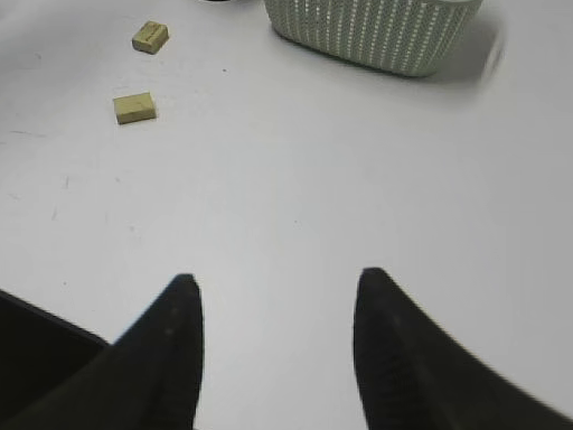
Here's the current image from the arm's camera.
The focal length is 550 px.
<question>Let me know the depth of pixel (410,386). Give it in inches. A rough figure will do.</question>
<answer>approx. 3 inches</answer>
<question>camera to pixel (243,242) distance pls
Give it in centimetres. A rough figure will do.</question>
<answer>approx. 40 centimetres</answer>
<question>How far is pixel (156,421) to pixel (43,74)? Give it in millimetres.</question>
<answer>approx. 484 millimetres</answer>
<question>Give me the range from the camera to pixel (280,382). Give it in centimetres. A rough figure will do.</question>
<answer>approx. 34 centimetres</answer>
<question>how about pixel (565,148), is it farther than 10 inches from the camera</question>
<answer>yes</answer>
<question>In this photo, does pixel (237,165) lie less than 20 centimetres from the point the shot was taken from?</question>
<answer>no</answer>
